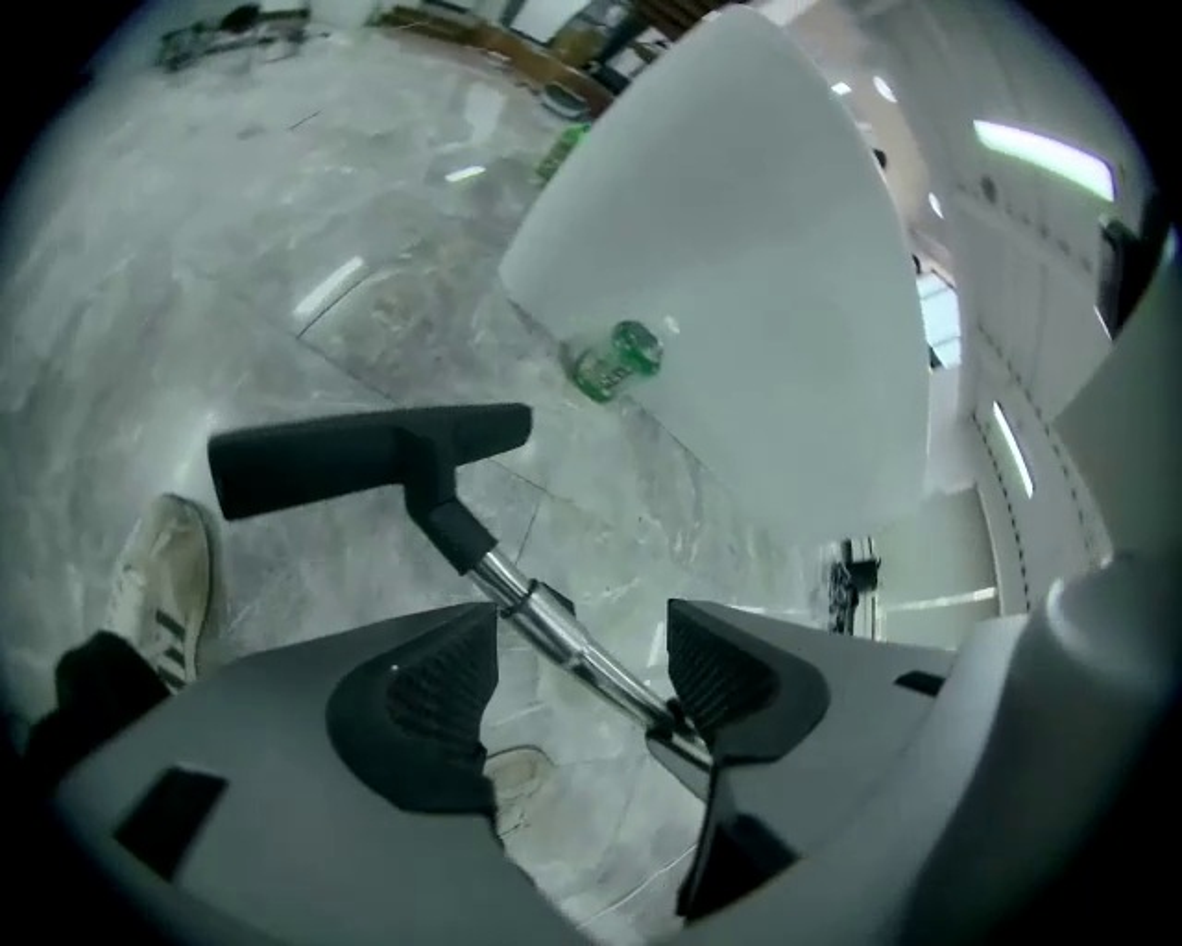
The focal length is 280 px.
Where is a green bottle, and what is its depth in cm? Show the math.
Position in the image: (604, 370)
Opposite edges: (602, 343), (634, 383)
Apparent size = sqrt((634 - 602)**2 + (383 - 343)**2) = 51 px
Physical size ~ 8.8 cm
Distance = focal length * physical size / apparent size = 280 * 8.8 / 51 = 48.3 cm
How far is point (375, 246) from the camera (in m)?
0.31
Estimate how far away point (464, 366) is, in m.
0.39
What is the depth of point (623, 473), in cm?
54.8
